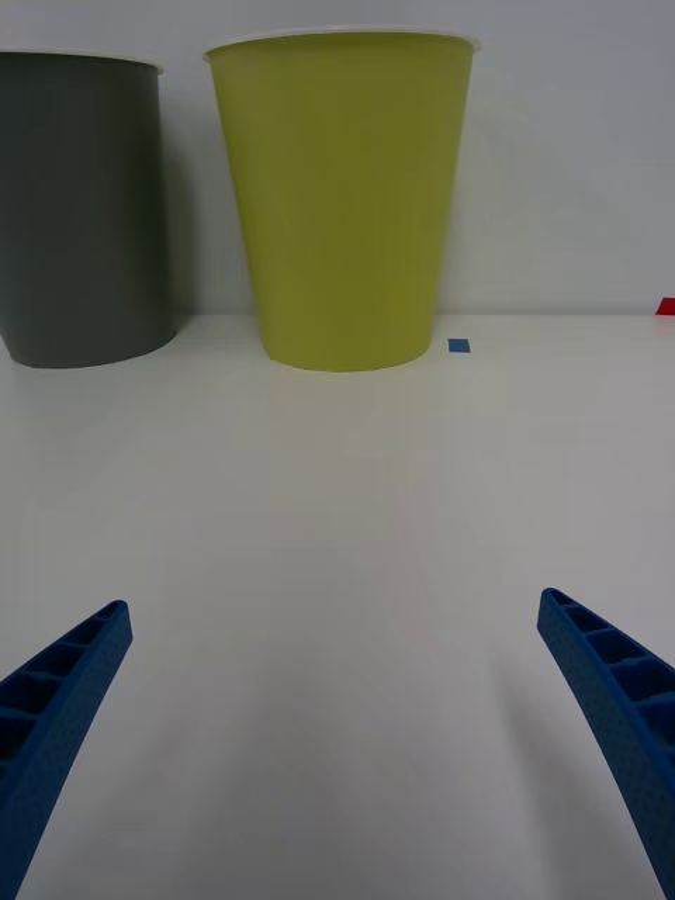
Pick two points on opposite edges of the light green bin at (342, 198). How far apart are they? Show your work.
True span ≈ 22.8 cm
Opposite edges: (338, 32), (354, 369)
Apparent span = √((354 − 338)² + (369 − 32)²) = 337 px
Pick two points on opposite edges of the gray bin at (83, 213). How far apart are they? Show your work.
True span ≈ 23.4 cm
Opposite edges: (88, 56), (88, 366)
Apparent span = 366 − 56 = 310 px
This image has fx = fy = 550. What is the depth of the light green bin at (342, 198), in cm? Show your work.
Depth = focal length × true span ÷ apparent span = 550 × 22.8 ÷ 337 = 37.2 cm
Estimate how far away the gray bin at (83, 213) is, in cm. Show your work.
Depth = focal length × true span ÷ apparent span = 550 × 23.4 ÷ 310 = 41.5 cm
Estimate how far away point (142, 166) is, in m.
0.460
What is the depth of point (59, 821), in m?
0.160
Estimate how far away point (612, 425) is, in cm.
36.8
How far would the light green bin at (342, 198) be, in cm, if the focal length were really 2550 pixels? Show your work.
Depth = focal length × true span ÷ apparent span = 2550 × 22.8 ÷ 337 = 172.5 cm
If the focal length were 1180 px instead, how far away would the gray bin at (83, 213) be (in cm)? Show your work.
Depth = focal length × true span ÷ apparent span = 1180 × 23.4 ÷ 310 = 89.1 cm
